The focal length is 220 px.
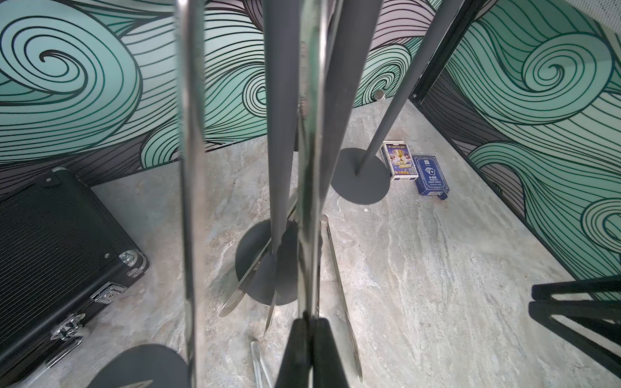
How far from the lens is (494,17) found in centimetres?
49.7

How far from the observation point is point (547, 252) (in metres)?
0.472

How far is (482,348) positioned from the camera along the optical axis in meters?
0.366

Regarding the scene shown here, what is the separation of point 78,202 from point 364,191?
49.0 centimetres

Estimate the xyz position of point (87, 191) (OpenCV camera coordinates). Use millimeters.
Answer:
(-353, -3, 348)

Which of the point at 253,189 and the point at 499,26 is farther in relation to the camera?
the point at 499,26

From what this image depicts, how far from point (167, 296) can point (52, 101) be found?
30.6cm

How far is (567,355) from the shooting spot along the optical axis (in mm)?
379

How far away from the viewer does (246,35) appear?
1.217ft

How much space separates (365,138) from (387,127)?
0.191 m

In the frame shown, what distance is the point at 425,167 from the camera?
521mm

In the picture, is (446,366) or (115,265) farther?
(446,366)

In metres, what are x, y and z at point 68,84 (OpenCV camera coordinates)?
(-0.334, -0.142, 0.306)

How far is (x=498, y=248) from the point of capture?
1.512 feet

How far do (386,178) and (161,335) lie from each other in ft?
1.599

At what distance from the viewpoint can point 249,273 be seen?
1.212 feet

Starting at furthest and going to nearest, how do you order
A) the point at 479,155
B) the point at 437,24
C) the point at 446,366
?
the point at 479,155 → the point at 446,366 → the point at 437,24

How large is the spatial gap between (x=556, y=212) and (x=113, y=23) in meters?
0.868

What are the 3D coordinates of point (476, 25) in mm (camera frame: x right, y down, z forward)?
(386, -366, 532)

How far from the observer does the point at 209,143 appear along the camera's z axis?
482 millimetres

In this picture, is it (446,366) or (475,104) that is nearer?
(446,366)

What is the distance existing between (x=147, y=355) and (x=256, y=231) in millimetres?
219

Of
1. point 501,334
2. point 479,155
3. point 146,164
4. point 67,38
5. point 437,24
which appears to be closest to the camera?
point 437,24
